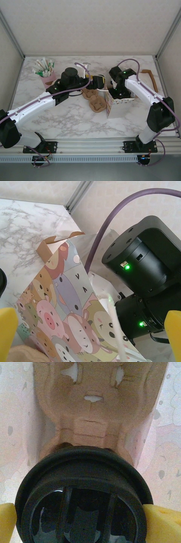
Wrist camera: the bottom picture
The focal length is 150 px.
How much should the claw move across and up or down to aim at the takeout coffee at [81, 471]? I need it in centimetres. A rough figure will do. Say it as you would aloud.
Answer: Right zero centimetres, up three centimetres
